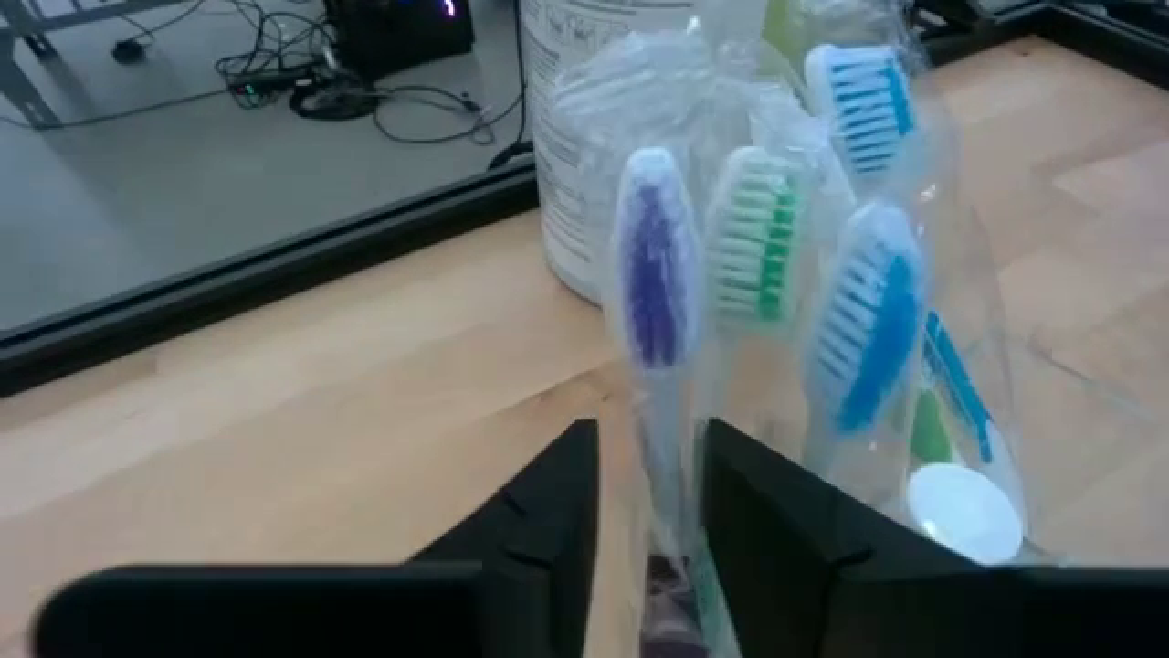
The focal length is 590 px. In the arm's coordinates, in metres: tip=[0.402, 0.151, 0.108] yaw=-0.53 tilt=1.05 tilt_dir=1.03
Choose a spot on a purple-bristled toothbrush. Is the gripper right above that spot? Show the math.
Purple-bristled toothbrush: at (656, 295)
Where the gripper would land: (643, 437)
Error right in the picture ~ 0.001 m
Error up in the picture ~ 0.011 m
Picture right, in the arm's axes = (cos(yaw), sin(yaw)) = (cos(-0.53), sin(-0.53)) = (0.863, -0.506)
Picture up, in the arm's axes = (-sin(yaw), cos(yaw)) = (0.506, 0.863)
Move = error right * picture right + error up * picture up = 0.001 * (0.863, -0.506) + 0.011 * (0.506, 0.863) = (0.006, 0.009) m
Goal = tip + move = (0.402, 0.151) + (0.006, 0.009) = (0.408, 0.160) m
Length of the move = sqrt(0.006**2 + 0.009**2) = 0.011 m
Lined up (within 0.02 m)? 0.011 < 0.02, so yes
